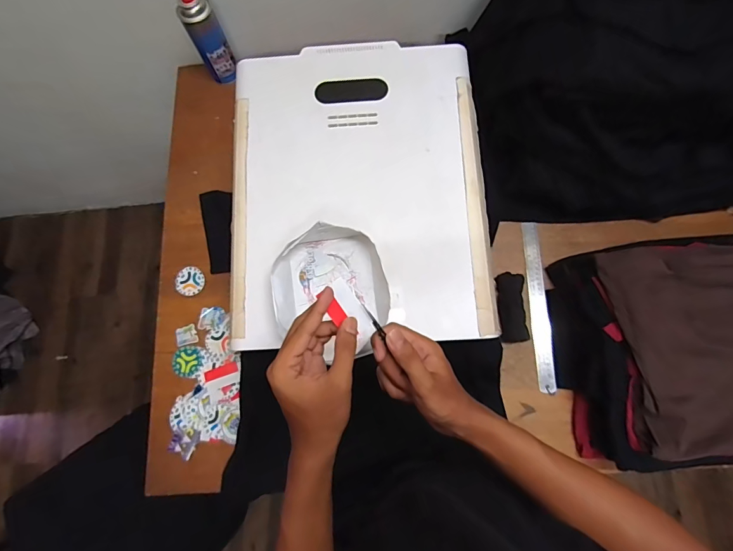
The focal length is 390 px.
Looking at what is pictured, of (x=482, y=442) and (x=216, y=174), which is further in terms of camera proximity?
(x=216, y=174)

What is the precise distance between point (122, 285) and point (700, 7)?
6.229ft

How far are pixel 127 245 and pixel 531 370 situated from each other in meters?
1.69

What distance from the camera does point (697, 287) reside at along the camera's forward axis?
633 mm

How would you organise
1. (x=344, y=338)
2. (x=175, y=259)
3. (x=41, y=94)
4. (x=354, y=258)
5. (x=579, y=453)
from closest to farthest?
(x=344, y=338) → (x=354, y=258) → (x=579, y=453) → (x=175, y=259) → (x=41, y=94)

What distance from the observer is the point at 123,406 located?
151.2cm

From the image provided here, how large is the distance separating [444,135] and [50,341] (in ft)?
5.87

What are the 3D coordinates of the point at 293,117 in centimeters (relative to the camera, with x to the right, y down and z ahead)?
(-12.1, -26.5, 64.5)

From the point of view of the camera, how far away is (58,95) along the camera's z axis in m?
1.47

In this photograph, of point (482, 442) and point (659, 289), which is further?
point (659, 289)

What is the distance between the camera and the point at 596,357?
24.88 inches

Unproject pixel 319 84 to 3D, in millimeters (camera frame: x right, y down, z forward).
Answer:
(-80, -325, 655)

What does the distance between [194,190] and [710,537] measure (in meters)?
1.93

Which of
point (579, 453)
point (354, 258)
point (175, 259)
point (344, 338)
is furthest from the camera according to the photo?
point (175, 259)

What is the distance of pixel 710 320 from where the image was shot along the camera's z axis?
2.048 ft

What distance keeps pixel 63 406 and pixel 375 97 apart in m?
1.65

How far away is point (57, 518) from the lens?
1.17 metres

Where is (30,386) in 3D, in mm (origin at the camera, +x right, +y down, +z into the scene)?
(-1343, 445, 1543)

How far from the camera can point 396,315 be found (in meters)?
0.57

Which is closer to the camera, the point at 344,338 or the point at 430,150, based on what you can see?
the point at 344,338

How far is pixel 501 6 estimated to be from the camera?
644mm

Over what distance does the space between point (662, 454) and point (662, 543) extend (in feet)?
0.84

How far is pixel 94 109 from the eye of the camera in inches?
60.63
